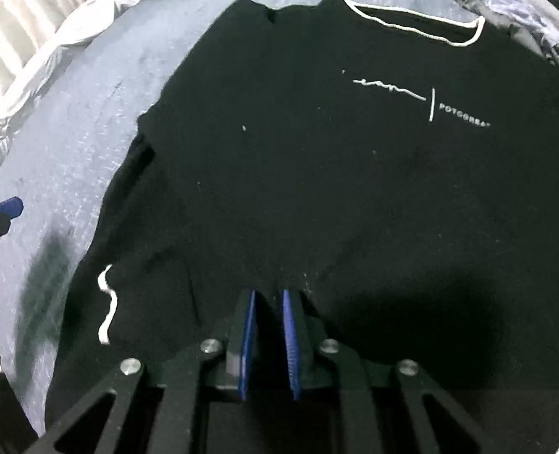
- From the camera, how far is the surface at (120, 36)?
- 42.9 cm
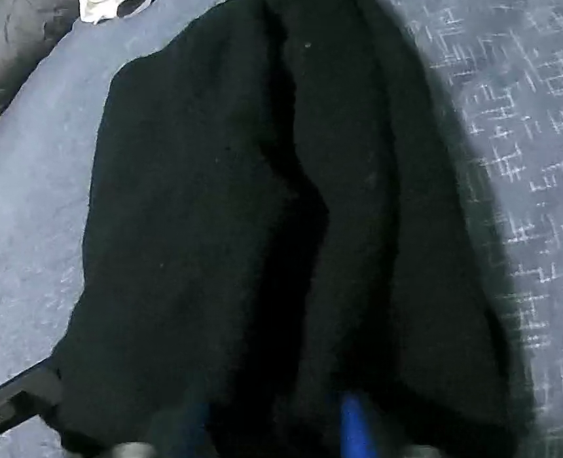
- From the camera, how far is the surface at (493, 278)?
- 13.6 cm
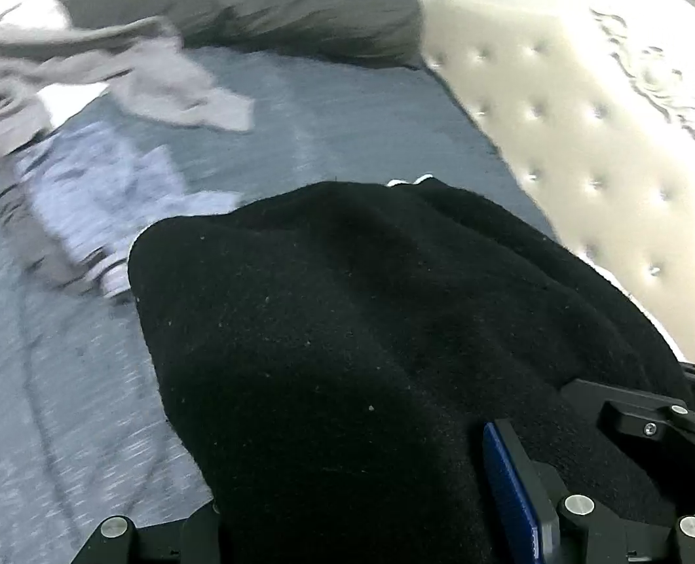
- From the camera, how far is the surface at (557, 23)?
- 61.9 cm
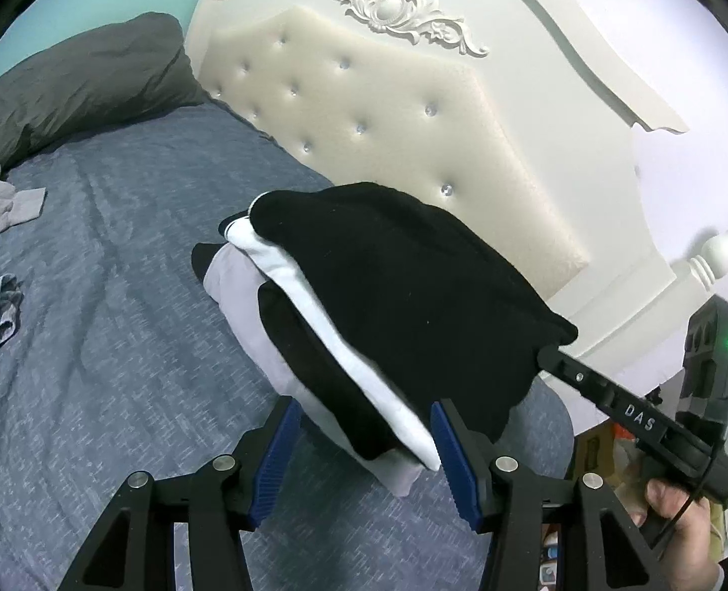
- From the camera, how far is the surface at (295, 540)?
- 21.9 cm
